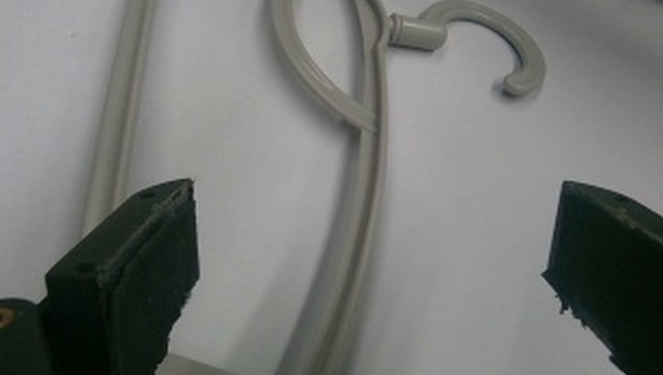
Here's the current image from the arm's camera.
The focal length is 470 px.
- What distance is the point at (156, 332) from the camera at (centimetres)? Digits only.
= 8.0
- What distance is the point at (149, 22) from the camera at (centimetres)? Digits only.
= 19.5
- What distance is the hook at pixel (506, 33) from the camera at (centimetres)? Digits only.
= 24.3
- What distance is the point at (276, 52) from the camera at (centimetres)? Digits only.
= 20.2
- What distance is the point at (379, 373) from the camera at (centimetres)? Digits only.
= 14.3
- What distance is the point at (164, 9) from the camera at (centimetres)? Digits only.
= 20.1
